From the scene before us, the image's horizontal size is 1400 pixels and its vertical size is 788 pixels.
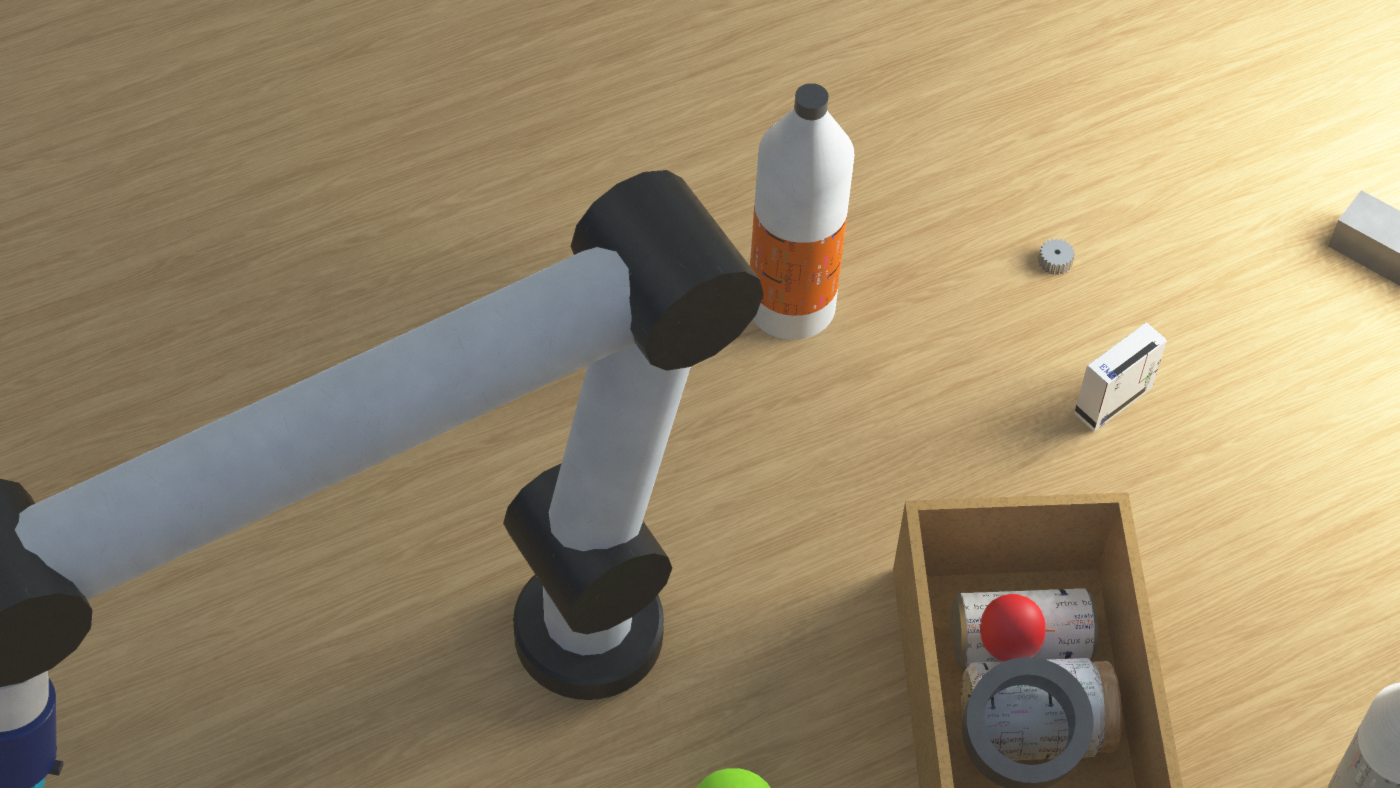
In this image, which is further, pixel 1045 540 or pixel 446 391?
pixel 1045 540

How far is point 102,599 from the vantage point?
7.539 feet

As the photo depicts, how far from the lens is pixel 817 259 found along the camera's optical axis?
238.3 cm

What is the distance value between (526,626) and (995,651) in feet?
1.365

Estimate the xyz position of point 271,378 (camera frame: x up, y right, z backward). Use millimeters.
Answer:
(15, -413, -2441)

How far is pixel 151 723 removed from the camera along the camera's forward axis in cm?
222.9

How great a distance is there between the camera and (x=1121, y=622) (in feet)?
7.391

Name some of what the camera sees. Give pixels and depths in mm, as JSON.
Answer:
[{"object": "box", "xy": [1120, 376], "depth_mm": 2376}, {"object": "gear", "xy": [1056, 256], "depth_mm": 2533}]

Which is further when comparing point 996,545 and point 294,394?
point 996,545

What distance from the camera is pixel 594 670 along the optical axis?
2.232 m

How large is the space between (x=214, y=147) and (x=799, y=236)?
2.139 feet

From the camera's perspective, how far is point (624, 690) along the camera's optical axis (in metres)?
2.254

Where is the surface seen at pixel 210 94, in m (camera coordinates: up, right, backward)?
(0.313, -0.511, -2.642)

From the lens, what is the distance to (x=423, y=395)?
72.18 inches

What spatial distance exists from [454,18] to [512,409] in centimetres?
51.2

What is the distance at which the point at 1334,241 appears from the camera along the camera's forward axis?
8.397 ft

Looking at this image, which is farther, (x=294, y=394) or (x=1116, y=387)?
(x=1116, y=387)

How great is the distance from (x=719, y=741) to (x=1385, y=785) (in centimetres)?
56.8
